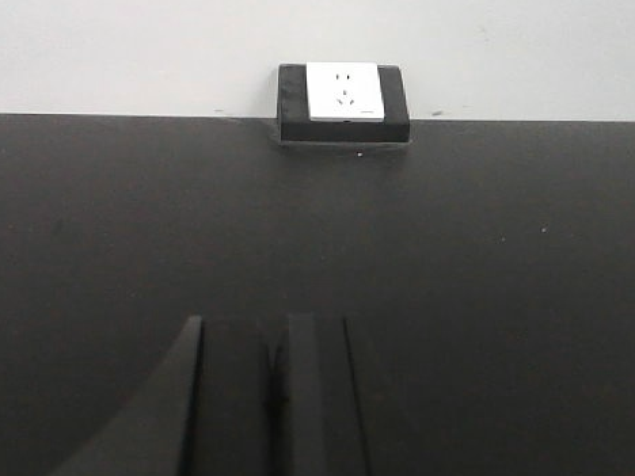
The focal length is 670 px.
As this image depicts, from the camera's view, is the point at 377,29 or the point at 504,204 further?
the point at 377,29

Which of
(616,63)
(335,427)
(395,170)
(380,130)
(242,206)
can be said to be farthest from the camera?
(616,63)

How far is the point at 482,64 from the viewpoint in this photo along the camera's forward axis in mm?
817

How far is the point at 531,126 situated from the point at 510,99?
4.2cm

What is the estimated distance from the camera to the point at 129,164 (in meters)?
0.65

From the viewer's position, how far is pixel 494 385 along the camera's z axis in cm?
39.5

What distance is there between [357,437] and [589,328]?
1.319 feet

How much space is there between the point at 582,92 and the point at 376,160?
320 millimetres

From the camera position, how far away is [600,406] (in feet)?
1.27

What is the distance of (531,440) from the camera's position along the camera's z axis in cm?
35.9

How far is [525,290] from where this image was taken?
0.49 m

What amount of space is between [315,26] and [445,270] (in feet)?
1.28

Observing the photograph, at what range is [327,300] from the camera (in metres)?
0.46

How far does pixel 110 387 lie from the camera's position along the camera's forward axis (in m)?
0.37

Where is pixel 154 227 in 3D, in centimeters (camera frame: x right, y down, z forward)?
(-13.4, -0.9, 54.0)

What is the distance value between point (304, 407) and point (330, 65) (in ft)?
2.36

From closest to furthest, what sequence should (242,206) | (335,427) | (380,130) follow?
(335,427), (242,206), (380,130)

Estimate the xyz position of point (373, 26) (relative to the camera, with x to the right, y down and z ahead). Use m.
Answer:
(0.066, -0.249, 0.779)

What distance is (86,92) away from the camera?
0.78m

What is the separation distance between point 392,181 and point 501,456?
0.35 metres

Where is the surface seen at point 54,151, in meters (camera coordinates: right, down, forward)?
(-0.272, -0.090, 0.676)

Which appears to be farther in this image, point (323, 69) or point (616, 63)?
point (616, 63)

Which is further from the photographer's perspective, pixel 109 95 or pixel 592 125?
pixel 592 125
